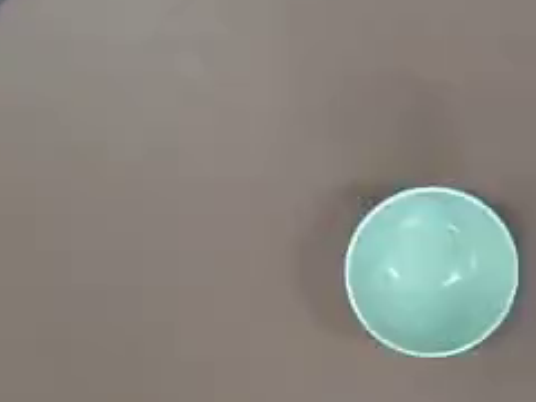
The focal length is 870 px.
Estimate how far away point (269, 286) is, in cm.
65.8
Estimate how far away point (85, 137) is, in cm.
64.5
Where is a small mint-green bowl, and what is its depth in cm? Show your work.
Pixel: (429, 271)
Edge pixels: (345, 271), (519, 271)
Size in the image = 519 − 345 = 174 px
Actual size ≈ 12.4 cm
Depth = focal length × actual size / size in the image = 870 × 12.4 / 174 = 62.0 cm
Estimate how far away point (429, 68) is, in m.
0.640
